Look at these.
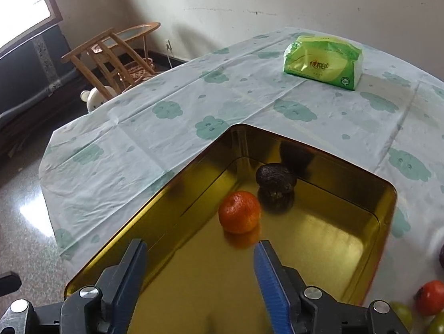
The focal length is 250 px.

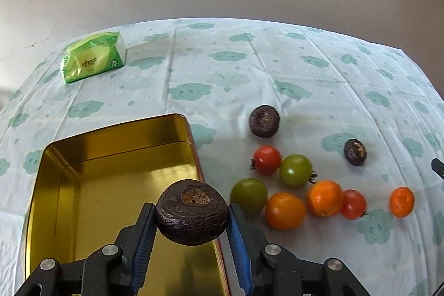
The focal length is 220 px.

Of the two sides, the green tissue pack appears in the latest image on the left.
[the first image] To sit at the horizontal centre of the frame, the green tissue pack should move left.
